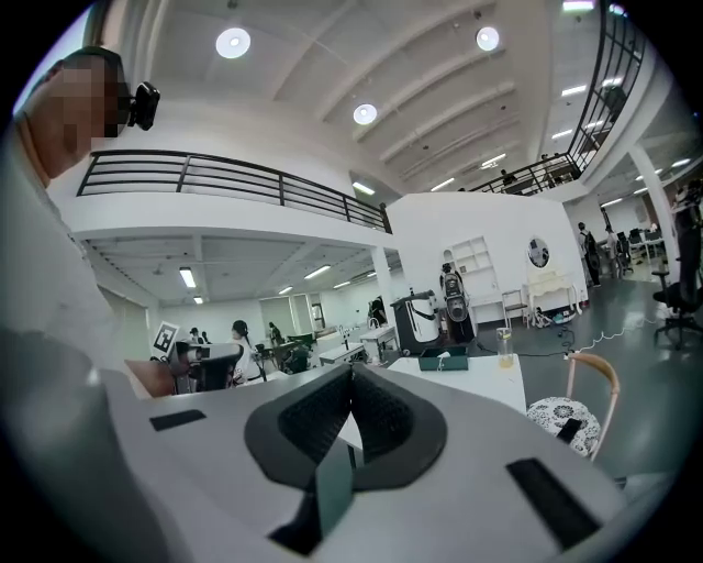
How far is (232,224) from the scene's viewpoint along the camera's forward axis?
169.3 cm

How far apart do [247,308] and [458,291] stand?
6.719 metres

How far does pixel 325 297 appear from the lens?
7.331 metres

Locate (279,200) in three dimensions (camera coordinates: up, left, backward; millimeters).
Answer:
(1388, 1221, -2449)

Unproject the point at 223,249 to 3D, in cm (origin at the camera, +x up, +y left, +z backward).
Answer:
(61.6, 225.7, -242.9)

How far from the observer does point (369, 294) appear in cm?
719.5

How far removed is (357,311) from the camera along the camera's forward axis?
7.200m

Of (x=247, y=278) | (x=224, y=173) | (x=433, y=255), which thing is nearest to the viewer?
(x=224, y=173)

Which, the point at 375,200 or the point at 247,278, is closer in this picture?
the point at 247,278

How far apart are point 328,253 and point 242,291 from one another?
3499 millimetres

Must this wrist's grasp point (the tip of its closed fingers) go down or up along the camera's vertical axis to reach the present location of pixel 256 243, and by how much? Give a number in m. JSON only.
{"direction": "up", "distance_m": 0.768}

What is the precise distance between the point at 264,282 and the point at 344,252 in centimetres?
267.7

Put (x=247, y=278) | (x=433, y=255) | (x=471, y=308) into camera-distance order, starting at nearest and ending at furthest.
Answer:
(x=471, y=308) → (x=433, y=255) → (x=247, y=278)

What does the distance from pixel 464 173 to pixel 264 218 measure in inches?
320.54

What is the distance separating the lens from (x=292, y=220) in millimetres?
2279

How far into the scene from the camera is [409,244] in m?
3.966

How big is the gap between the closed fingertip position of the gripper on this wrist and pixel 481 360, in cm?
90.0

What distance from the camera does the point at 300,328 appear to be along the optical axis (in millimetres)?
6669

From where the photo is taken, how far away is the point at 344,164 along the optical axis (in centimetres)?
385.4

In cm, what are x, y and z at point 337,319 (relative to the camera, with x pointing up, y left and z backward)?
(-154.2, 68.4, -719.3)

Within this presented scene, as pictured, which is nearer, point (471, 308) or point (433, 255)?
point (471, 308)

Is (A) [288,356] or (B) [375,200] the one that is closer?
(A) [288,356]

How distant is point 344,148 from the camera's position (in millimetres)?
3942

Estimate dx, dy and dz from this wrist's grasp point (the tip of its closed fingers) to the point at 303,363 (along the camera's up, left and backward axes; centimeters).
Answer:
(-187.7, 120.4, -364.3)

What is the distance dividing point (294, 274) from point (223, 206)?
345.1 centimetres

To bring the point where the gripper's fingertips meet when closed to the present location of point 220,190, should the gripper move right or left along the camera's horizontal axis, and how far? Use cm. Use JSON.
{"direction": "left", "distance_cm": 188.5}

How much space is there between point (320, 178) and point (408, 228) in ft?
7.839
